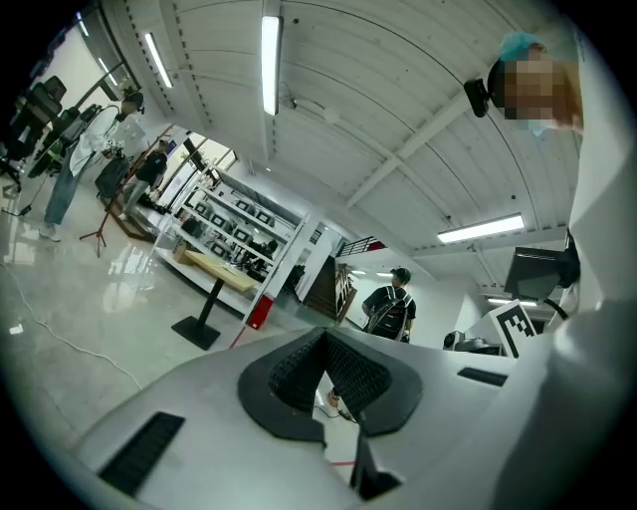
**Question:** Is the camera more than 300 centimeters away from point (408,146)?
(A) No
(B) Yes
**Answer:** (A) No

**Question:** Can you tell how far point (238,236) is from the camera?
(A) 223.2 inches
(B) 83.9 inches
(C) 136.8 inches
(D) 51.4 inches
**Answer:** (B) 83.9 inches

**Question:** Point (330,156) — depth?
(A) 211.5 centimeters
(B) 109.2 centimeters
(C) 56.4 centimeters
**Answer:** (A) 211.5 centimeters

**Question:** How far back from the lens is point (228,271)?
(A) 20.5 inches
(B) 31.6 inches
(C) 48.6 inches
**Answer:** (C) 48.6 inches

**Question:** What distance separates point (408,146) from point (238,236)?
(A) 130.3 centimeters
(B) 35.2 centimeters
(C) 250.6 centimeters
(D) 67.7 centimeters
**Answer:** (C) 250.6 centimeters

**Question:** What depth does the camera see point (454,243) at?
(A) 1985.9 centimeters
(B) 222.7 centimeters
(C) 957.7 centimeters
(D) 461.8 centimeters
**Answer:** (B) 222.7 centimeters

